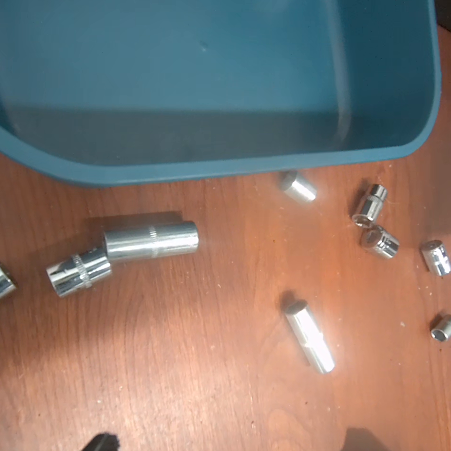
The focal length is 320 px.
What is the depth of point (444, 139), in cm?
30.9
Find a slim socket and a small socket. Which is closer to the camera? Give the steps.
Slim socket: pixel (144, 243), depth ≈ 16.0 cm
Small socket: pixel (366, 215), depth ≈ 24.1 cm
Compare the depths: 16.0 < 24.1
Closer: slim socket
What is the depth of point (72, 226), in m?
0.160
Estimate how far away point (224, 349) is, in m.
0.199
